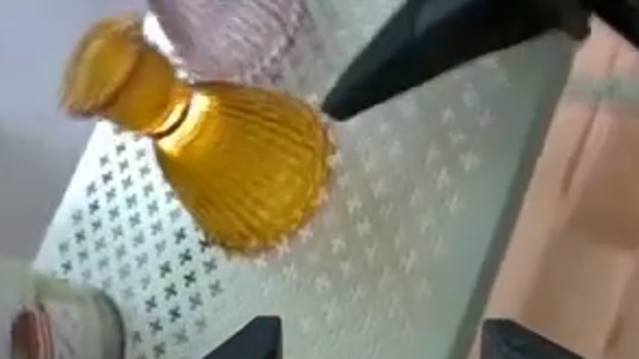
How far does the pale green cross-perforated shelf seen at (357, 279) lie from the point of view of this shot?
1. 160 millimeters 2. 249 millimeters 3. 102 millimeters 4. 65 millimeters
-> 2
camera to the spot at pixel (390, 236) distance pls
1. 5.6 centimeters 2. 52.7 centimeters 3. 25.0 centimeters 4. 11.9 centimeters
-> 3
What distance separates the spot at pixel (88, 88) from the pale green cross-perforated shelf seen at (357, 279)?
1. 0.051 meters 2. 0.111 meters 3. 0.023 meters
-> 2
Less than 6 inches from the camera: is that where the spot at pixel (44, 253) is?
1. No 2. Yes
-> 1
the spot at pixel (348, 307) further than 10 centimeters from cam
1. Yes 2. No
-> 1
